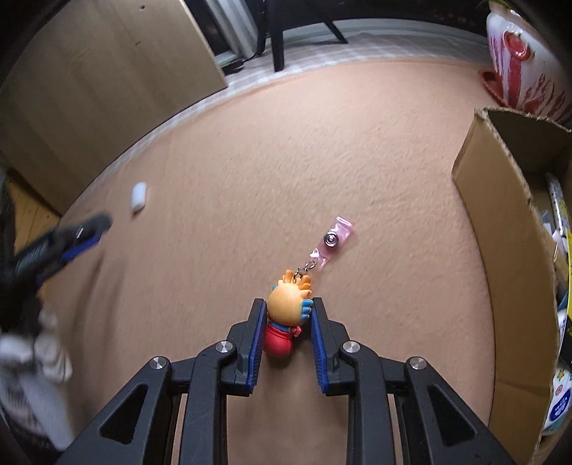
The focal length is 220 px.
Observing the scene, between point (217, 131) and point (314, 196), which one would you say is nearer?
point (314, 196)

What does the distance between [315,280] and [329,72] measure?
0.250 meters

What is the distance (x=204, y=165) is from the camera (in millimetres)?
196

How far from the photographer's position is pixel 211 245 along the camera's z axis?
6.36 inches

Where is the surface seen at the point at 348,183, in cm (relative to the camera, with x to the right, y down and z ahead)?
(4.2, -4.6, 14.7)

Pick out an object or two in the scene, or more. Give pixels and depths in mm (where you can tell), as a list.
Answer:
- box (508, 229)
- pink clip (334, 241): 133 mm

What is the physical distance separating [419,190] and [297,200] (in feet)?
0.290

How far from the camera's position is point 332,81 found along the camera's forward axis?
0.195 metres

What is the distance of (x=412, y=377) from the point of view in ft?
0.189

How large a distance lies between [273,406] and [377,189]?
0.159 meters

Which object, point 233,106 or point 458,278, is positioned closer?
point 458,278

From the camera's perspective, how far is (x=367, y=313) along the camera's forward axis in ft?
0.385

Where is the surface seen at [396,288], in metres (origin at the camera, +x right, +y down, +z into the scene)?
(0.063, 0.023, 0.117)

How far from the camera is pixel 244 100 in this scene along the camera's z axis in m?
0.221

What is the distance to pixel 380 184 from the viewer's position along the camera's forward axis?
5.53 inches

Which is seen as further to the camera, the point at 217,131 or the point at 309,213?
the point at 217,131

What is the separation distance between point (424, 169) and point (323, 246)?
0.322ft

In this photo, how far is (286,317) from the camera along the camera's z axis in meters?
0.109
